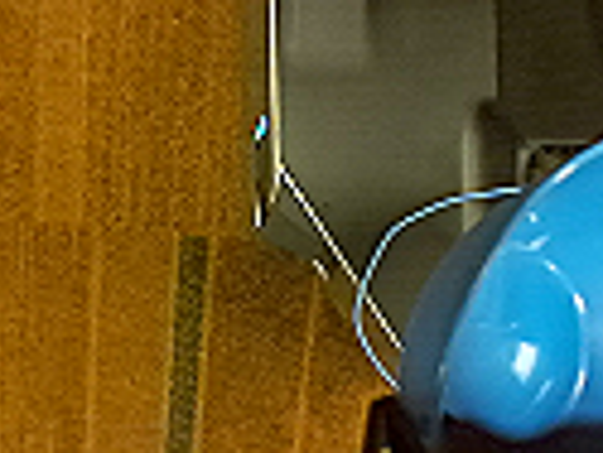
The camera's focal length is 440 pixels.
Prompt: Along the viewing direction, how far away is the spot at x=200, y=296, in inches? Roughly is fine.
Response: 29 in, roughly.

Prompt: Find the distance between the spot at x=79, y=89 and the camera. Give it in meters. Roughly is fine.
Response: The depth is 0.66 m.

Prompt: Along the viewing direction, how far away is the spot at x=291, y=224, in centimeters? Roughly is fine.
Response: Roughly 44 cm from the viewpoint.

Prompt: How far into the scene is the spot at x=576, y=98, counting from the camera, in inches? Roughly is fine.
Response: Maybe 19 in.

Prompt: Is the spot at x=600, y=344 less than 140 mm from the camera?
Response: No.

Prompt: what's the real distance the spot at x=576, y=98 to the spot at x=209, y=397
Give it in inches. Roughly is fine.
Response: About 28 in apart.

